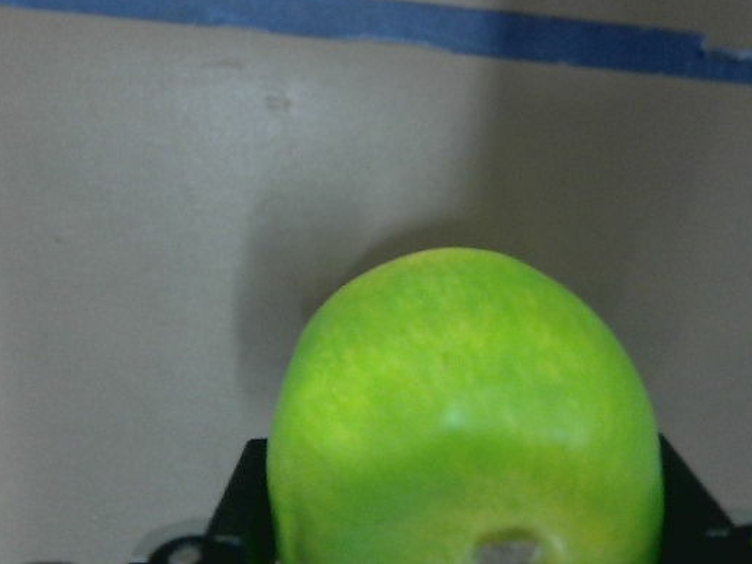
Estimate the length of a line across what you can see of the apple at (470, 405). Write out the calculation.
Real size: about 8.5 cm
Opposite edges: (277, 405), (649, 405)
Apparent size = 649 - 277 = 372 px
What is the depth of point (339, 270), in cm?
16.5
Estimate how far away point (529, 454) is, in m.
0.137
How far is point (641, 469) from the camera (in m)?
0.133
